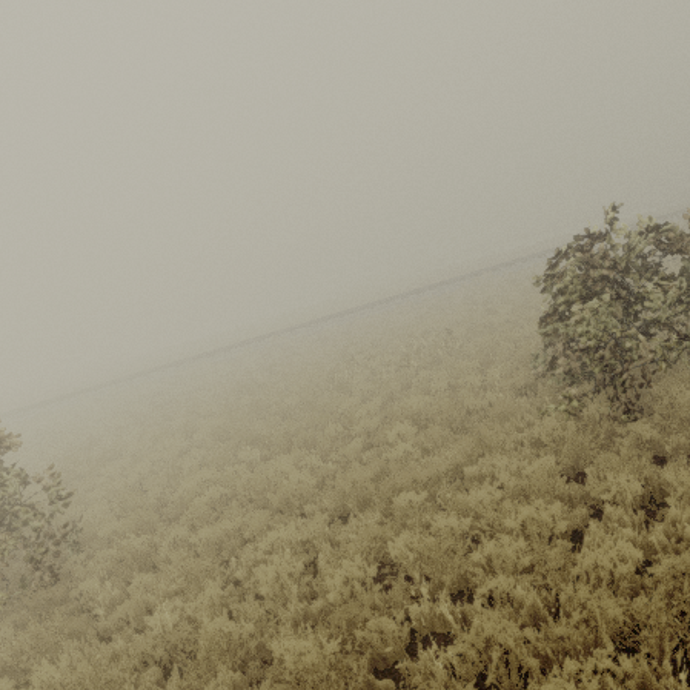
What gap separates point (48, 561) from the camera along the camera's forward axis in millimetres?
7611

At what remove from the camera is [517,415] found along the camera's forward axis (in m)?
8.58

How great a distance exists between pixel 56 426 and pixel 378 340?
14.7 meters

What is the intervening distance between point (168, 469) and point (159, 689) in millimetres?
8137

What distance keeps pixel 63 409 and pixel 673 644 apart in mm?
30122

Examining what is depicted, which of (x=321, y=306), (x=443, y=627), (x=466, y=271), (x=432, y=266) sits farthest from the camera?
(x=432, y=266)

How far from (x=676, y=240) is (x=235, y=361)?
2256 cm

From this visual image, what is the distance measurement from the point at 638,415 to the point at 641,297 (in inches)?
79.2

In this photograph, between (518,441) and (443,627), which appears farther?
(518,441)

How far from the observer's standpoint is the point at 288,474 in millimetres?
9261

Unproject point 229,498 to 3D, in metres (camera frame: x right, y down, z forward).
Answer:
(-2.26, 3.09, 9.69)

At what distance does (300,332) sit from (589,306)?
998 inches

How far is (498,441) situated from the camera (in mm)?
7738

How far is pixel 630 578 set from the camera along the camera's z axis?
172 inches

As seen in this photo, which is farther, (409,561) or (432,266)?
(432,266)

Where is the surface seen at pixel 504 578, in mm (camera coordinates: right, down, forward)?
(1630, 2386, 4691)

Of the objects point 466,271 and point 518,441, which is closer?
point 518,441

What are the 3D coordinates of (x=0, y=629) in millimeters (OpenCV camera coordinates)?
(-5129, 4286, 7341)

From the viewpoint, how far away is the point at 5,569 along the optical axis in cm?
853

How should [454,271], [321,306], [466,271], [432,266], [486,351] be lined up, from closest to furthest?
[486,351] → [466,271] → [454,271] → [321,306] → [432,266]

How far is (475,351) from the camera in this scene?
14265mm

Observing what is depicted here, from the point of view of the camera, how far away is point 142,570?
7659 millimetres

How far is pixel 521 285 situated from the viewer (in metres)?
23.5
